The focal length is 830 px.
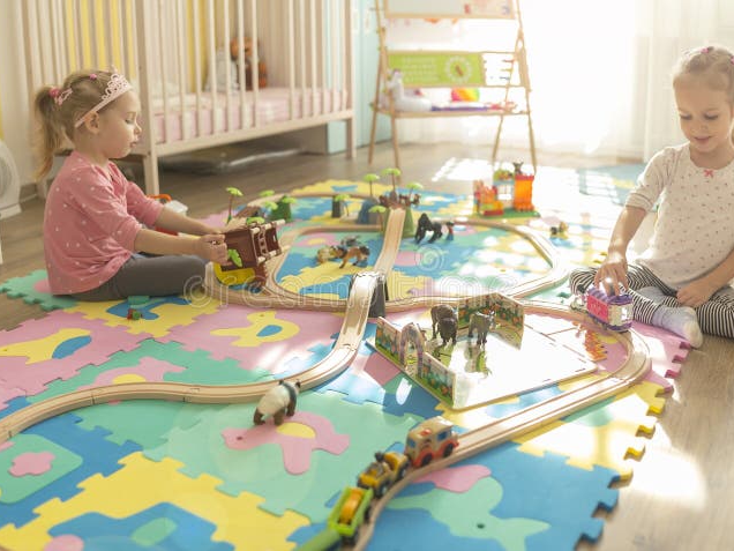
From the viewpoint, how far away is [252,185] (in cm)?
338

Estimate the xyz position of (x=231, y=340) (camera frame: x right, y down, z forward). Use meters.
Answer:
(-0.29, 0.14, 1.77)

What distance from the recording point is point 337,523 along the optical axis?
1.08 metres

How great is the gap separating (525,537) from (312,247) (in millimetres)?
1472

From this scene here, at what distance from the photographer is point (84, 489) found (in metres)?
1.20

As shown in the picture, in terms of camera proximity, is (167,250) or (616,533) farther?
(167,250)

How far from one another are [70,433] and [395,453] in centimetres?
55

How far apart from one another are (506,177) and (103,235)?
1460mm

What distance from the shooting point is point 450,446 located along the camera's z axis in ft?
4.16

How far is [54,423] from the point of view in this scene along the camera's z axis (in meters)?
1.40

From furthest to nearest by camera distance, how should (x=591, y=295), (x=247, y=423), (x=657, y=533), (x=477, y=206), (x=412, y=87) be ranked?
(x=412, y=87), (x=477, y=206), (x=591, y=295), (x=247, y=423), (x=657, y=533)

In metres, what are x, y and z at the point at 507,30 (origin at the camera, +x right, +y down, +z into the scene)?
(0.70, -1.22, 4.16)

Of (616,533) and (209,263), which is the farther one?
(209,263)

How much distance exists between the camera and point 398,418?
1.41 meters

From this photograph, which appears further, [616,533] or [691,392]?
[691,392]

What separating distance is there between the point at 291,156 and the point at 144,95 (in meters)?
1.32

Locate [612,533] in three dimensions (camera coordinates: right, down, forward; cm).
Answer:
(33, 34, 111)

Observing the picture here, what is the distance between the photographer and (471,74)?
3851 millimetres

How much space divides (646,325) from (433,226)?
82 centimetres

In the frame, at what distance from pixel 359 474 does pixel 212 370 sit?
49cm

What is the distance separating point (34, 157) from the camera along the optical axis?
10.2ft

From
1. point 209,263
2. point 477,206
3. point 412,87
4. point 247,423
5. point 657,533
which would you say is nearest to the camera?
point 657,533

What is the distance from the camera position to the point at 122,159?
3.24 meters
